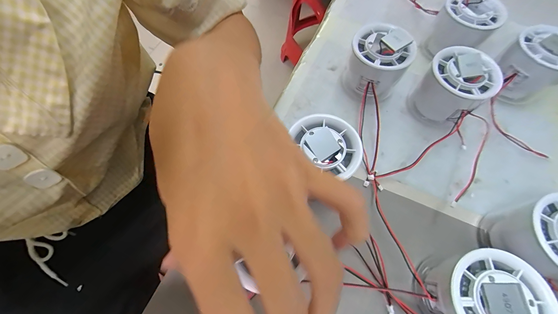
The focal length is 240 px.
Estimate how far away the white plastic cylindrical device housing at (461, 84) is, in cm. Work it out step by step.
Opposite edges: (417, 113), (489, 56)
Actual size ≈ 8.7 cm
Size in pixels = sqrt((489 - 417)^2 + (113 - 56)^2) = 92 px
Distance from the camera = focal length * actual size / size in pixels = 240 * 8.7 / 92 = 22.7 cm
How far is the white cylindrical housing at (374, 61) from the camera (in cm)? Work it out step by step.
Opposite edges: (382, 23), (360, 97)
Actual size ≈ 7.7 cm
Size in pixels = sqrt((382 - 360)^2 + (97 - 23)^2) = 77 px
Distance from the camera = focal length * actual size / size in pixels = 240 * 7.7 / 77 = 24.0 cm
